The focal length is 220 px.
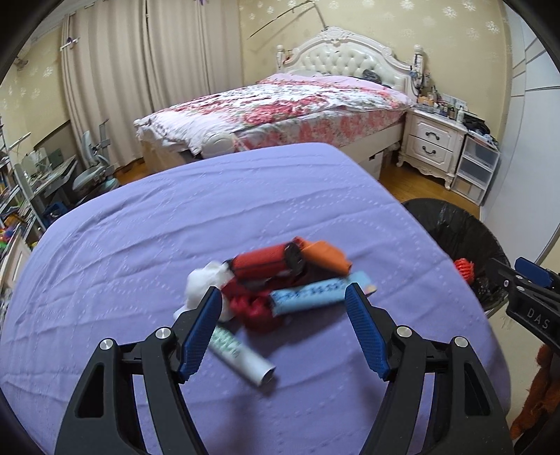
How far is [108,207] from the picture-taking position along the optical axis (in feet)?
0.96

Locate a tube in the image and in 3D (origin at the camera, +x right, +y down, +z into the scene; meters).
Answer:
(245, 357), at (-0.024, 0.077, 0.118)

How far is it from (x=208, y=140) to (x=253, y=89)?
4.857 ft

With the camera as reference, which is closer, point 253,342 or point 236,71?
point 253,342

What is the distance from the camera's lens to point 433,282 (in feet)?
0.52

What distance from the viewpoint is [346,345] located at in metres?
0.13

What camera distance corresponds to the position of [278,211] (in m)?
0.24

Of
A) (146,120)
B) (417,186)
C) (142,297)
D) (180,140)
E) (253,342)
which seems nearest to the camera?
(253,342)

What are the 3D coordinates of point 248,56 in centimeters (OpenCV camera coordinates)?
(-51.8, -265.5, 235.3)

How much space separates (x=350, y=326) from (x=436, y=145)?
5.821ft

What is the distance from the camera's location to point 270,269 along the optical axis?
0.467 ft

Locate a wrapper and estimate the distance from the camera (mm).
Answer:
(315,295), 141 mm

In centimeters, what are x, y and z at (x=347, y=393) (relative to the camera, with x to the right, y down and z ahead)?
(4.2, 10.3, 10.7)

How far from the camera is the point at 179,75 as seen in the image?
1.90m

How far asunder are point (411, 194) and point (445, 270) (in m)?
1.44

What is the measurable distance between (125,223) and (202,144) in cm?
33.2

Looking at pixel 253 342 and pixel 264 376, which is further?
pixel 253 342

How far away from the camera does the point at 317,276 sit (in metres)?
0.16

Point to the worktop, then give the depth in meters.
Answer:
(174, 227), 0.239 meters

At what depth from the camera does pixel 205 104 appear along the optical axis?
1065 millimetres
